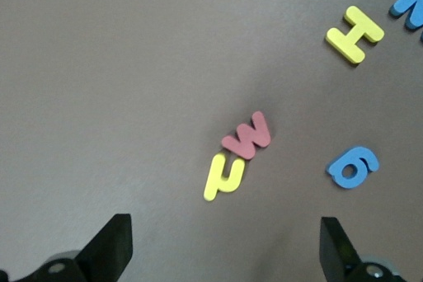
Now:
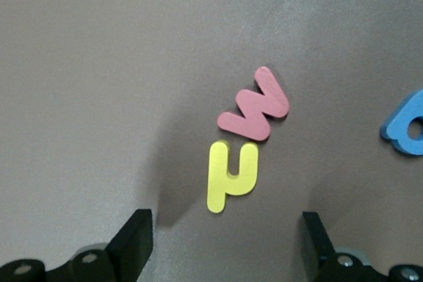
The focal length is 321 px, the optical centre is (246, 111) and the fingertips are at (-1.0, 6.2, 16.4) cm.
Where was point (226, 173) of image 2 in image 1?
[221, 175]
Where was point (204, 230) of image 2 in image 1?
[198, 211]
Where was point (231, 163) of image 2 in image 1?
[225, 170]
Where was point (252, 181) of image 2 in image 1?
[236, 184]
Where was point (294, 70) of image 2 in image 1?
[278, 117]
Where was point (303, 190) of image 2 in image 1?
[268, 196]
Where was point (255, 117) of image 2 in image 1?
[246, 143]
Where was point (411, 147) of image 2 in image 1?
[342, 182]
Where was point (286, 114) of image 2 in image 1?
[267, 145]
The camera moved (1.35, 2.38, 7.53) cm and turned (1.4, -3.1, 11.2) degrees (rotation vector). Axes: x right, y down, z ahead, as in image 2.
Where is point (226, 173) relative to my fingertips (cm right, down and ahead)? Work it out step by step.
Same point in image 1: (221, 175)
Lens distortion: small
Without the rotation = (221, 175) rotated by (-1.4, 3.1, -11.2) degrees = (252, 185)
Disparity in x = 252 - 226 = 26 px
Pixels from centre = 252 - 246 = 6 px
Depth = (focal length · move right - pixels from centre · move ahead) / disparity = (321 · 1.35 - 6 · 7.53) / 26 = (433.35 - 45.18) / 26 = 388.17 / 26 = 14.9 cm
Right of the camera = (x - centre x) · depth / focal length = (226 - 246) · 14.9 / 321 = -0.9 cm
Down from the camera = (y - centre y) · depth / focal length = (173 - 111) · 14.9 / 321 = 2.9 cm
From the fingertips = (right, down, depth) - fingertips = (-0.9, 2.9, 14.9) - (-1.0, 6.2, 16.4) = (0.1, -3.3, -1.5) cm
Would the fingertips close on that exact spot? no
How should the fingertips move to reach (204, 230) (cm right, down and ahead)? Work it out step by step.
Same point in image 1: (198, 211)
Lens distortion: small
Without the rotation = (198, 211) rotated by (-1.4, 3.1, -11.2) degrees = (236, 225)
Disparity in x = 236 - 204 = 32 px
Pixels from centre = 236 - 246 = -10 px
Depth = (focal length · move right - pixels from centre · move ahead) / disparity = (321 · 1.35 - (-10) · 7.53) / 32 = (433.35 - (-75.3)) / 32 = 508.65 / 32 = 15.9 cm
Right of the camera = (x - centre x) · depth / focal length = (204 - 246) · 15.9 / 321 = -2.1 cm
Down from the camera = (y - centre y) · depth / focal length = (230 - 111) · 15.9 / 321 = 5.9 cm
From the fingertips = (right, down, depth) - fingertips = (-2.1, 5.9, 15.9) - (-1.0, 6.2, 16.4) = (-1.1, -0.3, -0.5) cm
Would the fingertips close on that exact spot? yes
